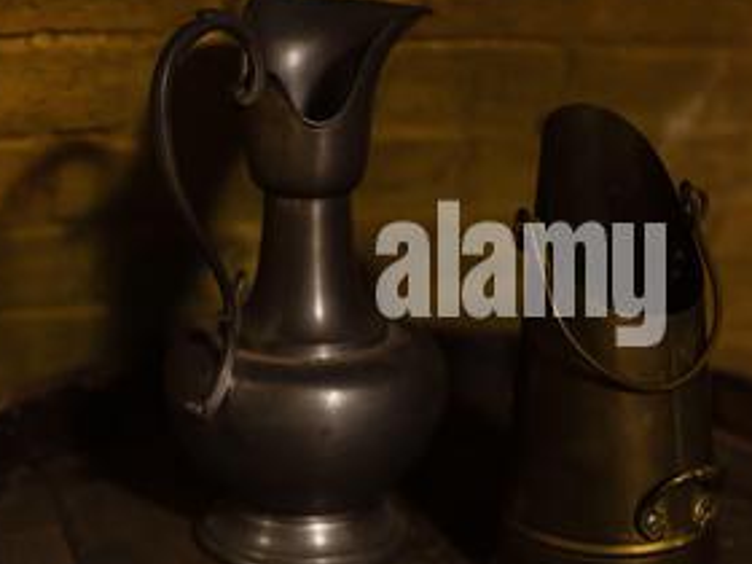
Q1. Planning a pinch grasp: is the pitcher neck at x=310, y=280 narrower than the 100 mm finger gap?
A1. yep

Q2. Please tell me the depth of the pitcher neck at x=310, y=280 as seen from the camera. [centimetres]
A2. Its depth is about 148.7 cm.

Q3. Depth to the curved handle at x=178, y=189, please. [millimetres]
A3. Somewhere near 1427 mm.

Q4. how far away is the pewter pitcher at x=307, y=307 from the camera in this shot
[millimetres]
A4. The camera is 1487 mm from the pewter pitcher at x=307, y=307.

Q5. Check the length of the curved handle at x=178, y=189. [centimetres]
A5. I'd put the curved handle at x=178, y=189 at 20.8 cm.

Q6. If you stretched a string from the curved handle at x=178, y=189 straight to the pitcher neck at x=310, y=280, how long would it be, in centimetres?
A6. The distance is about 10.0 cm.

